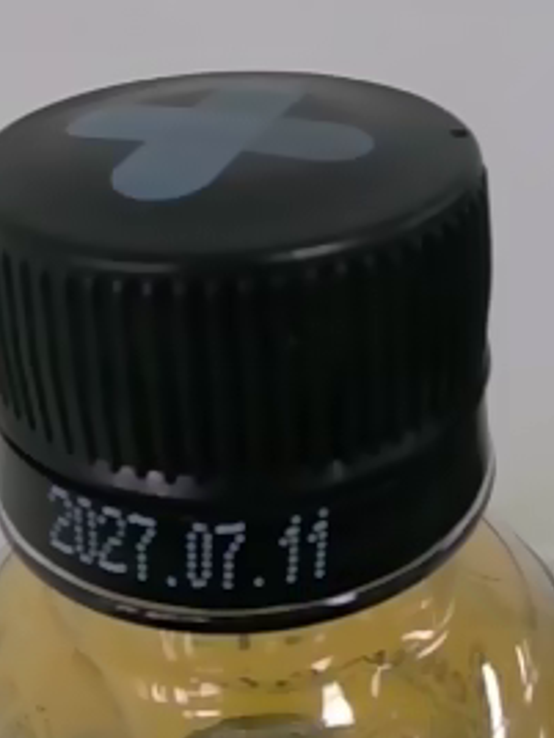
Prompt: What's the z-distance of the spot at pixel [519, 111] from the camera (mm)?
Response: 367mm.

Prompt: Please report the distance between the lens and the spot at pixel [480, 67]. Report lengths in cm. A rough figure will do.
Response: 35cm.

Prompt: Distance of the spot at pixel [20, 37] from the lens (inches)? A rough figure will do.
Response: 10in.

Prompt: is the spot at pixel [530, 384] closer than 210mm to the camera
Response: No.

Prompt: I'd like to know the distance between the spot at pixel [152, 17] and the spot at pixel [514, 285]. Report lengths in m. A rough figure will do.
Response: 0.20m.

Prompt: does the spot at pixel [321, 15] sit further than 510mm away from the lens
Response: No.

